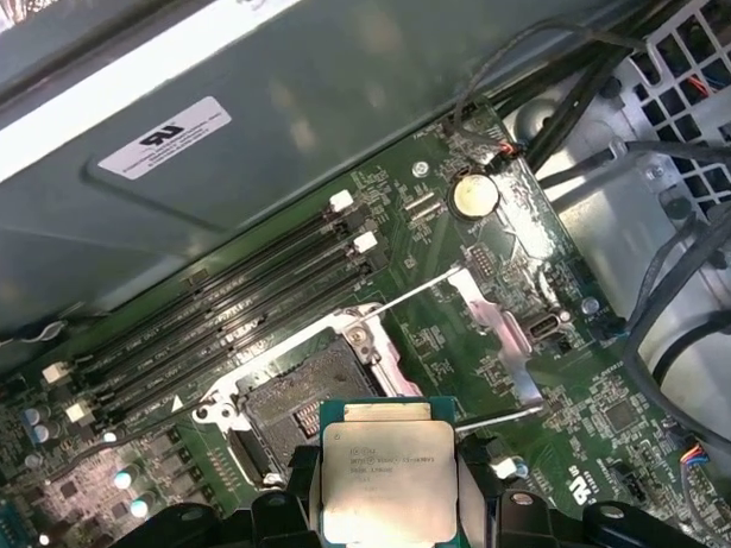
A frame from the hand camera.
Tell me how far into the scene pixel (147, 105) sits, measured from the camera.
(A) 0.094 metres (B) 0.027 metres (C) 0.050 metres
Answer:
A
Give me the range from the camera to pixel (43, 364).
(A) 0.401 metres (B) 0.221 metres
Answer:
B
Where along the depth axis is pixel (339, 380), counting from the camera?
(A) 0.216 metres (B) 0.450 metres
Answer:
A
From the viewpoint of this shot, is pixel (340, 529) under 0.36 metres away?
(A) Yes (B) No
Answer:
A
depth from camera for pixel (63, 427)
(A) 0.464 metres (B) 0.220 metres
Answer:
B
